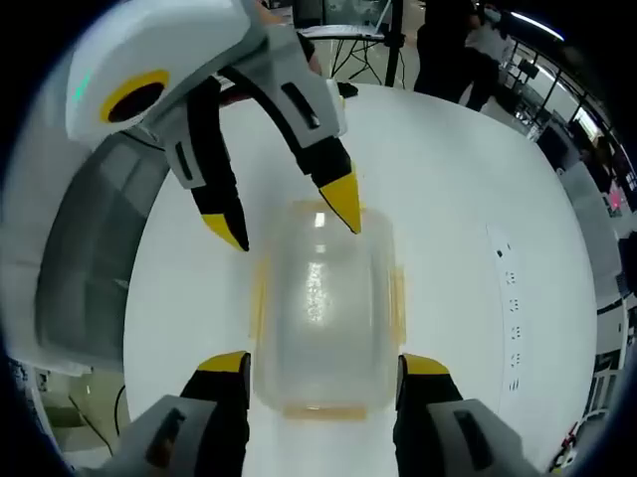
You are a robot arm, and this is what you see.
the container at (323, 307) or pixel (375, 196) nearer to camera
the container at (323, 307)

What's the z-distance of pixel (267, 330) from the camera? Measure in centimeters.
21.4 centimeters

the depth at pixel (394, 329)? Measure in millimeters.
210 millimeters

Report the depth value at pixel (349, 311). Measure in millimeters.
219 millimeters

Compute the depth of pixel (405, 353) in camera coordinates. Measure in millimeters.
199 millimeters

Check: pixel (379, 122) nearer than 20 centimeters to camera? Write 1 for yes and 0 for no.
0

